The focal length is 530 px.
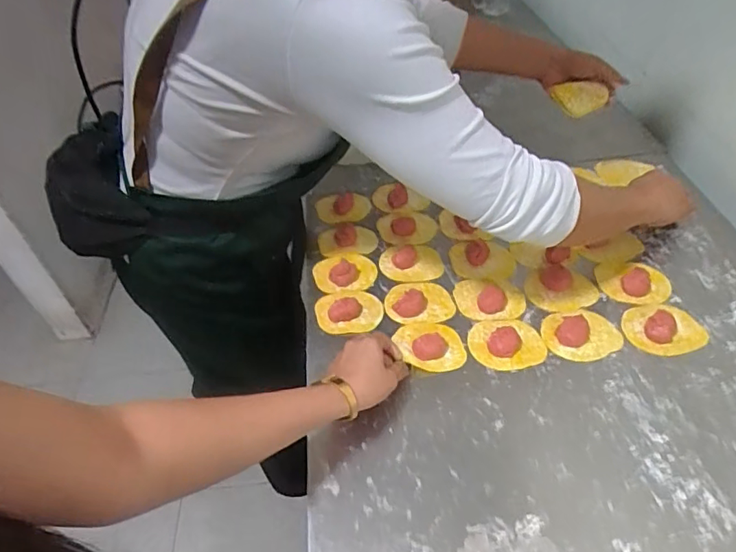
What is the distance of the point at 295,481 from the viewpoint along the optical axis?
50.42 inches

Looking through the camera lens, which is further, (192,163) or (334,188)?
(334,188)

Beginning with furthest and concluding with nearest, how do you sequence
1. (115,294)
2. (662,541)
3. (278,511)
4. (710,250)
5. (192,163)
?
1. (115,294)
2. (278,511)
3. (710,250)
4. (192,163)
5. (662,541)

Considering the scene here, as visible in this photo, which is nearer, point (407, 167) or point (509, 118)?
point (407, 167)

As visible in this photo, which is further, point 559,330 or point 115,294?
point 115,294

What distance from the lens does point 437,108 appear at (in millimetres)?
473

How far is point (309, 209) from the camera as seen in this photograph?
2.761 feet

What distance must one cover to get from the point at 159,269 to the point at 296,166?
0.775 ft

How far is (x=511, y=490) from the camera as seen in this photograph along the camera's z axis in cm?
51.5

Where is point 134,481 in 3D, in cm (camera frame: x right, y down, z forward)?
(-15.8, 13.9, 35.2)

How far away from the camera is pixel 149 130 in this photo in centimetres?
59.6

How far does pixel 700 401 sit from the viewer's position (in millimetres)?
564

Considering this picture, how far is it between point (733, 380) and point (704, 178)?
1.385 feet

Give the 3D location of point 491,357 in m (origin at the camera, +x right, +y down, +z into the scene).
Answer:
(0.145, 0.095, 0.623)

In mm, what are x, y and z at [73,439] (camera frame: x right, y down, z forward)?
(-177, 98, 311)

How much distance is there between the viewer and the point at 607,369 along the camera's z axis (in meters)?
0.601

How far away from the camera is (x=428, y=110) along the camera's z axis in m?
0.476

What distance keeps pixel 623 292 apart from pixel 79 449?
2.028 ft

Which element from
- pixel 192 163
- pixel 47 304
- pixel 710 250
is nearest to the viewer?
pixel 192 163

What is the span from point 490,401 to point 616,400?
132mm

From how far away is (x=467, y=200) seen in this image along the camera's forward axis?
522 millimetres

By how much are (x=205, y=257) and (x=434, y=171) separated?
0.331m

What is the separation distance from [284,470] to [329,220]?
0.728 metres
